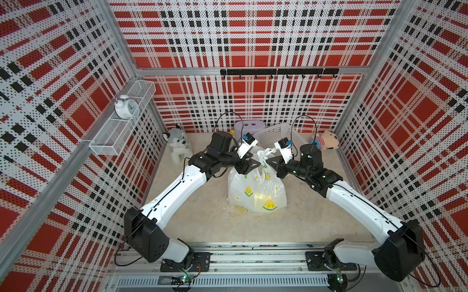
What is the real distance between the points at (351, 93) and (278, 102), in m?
0.418
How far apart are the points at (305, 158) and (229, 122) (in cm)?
73.7
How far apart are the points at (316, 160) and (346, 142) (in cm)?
74.6
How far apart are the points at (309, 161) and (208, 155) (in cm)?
33.6
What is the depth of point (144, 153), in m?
1.016
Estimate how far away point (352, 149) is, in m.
1.104
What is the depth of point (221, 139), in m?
0.566
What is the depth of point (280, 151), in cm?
66.8
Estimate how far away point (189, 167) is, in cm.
52.6
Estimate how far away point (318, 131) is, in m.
1.271
